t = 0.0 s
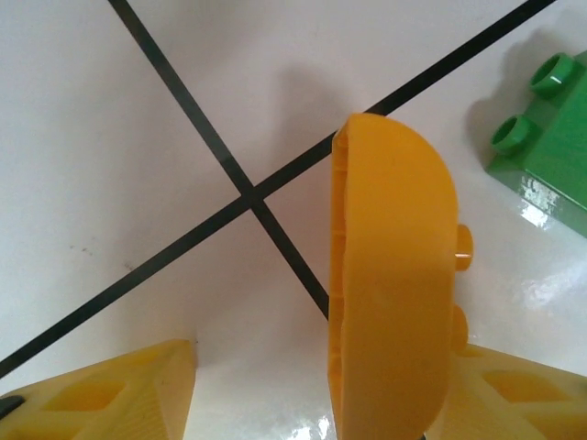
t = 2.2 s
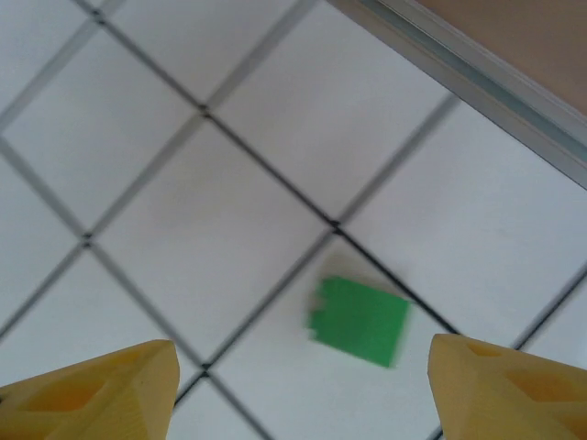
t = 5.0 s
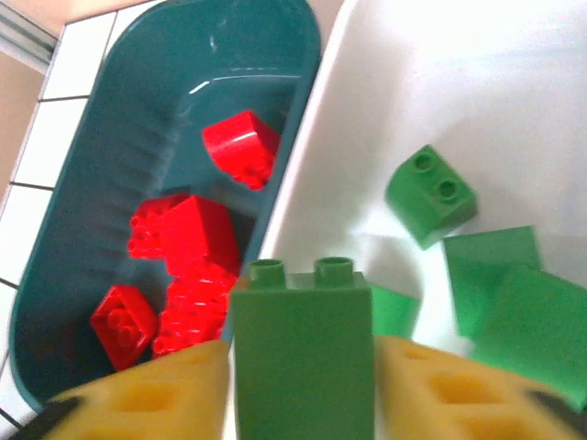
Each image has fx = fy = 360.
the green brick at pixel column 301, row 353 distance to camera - 7.6cm
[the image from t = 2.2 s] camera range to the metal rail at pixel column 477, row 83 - 18.8cm
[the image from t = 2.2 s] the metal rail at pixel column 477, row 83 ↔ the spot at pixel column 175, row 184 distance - 17.1cm
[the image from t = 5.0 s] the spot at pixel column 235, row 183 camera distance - 24.2cm
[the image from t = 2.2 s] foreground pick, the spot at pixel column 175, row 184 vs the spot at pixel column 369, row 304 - The spot at pixel column 369, row 304
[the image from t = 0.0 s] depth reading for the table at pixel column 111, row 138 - 9.2cm
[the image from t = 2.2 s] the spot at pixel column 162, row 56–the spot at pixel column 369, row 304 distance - 18.6cm
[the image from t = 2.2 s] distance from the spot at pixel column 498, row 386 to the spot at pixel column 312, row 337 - 11.2cm
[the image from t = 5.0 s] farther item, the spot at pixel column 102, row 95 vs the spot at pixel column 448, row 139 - The spot at pixel column 102, row 95
